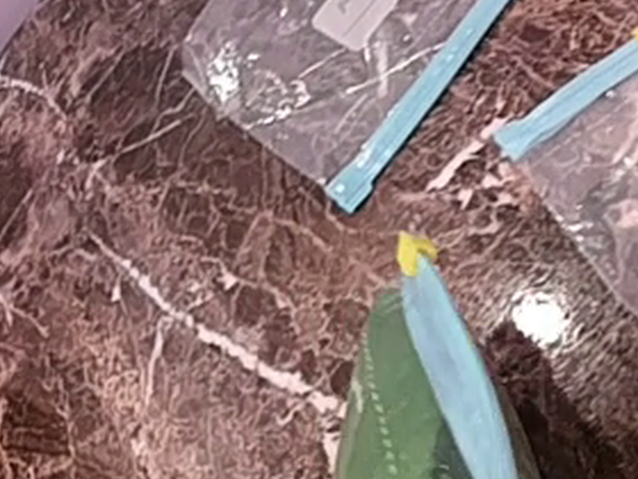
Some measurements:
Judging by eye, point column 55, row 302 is 0.40 meters from the camera.
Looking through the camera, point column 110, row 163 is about 0.42 meters away.
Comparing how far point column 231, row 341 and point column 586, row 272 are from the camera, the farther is point column 231, row 341.
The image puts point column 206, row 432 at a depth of 0.30 meters.
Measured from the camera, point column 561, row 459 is 0.22 meters away.
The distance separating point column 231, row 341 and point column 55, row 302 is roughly 0.13 meters.
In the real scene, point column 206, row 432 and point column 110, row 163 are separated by 0.18 meters, point to point.
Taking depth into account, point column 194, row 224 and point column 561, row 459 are 0.20 meters apart.
